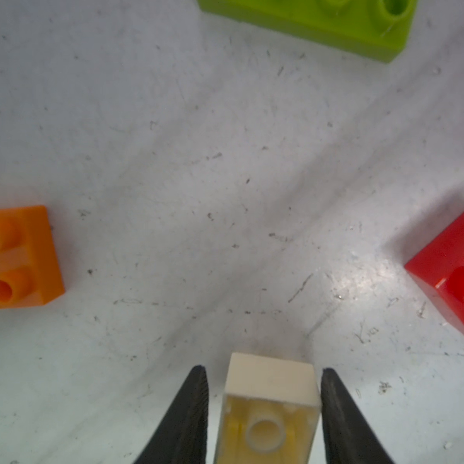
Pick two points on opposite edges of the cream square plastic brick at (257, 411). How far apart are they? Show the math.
True size: about 3.0 cm
Edges: (222, 407), (317, 419)
Apparent size = sqrt((317 - 222)^2 + (419 - 407)^2) = 96 px
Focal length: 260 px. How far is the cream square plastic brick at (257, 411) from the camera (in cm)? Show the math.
Depth = focal length * true size / apparent size = 260 * 3.0 / 96 = 8.1 cm
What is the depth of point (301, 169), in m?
0.09
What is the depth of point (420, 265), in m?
0.09
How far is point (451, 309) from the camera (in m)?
0.08
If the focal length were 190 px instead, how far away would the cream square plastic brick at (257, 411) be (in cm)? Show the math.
Depth = focal length * true size / apparent size = 190 * 3.0 / 96 = 5.9 cm
